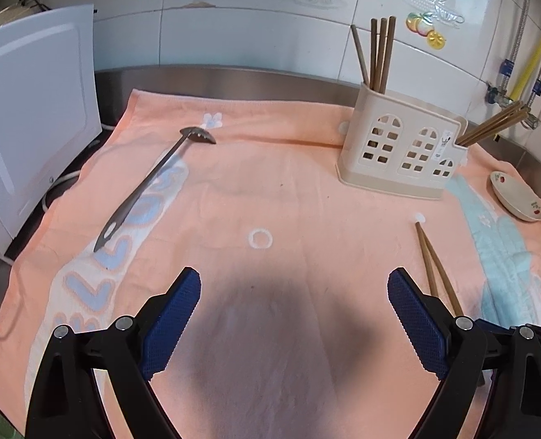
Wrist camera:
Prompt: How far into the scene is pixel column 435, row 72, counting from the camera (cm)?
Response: The depth is 35.7 cm.

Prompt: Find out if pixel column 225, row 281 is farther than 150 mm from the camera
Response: yes

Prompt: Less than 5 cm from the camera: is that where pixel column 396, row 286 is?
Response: no

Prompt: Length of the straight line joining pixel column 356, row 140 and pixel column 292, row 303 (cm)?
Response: Just about 22.5 cm.

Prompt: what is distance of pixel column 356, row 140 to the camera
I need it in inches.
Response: About 12.2 in from the camera.

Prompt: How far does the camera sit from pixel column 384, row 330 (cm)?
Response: Maybe 19.8 cm.

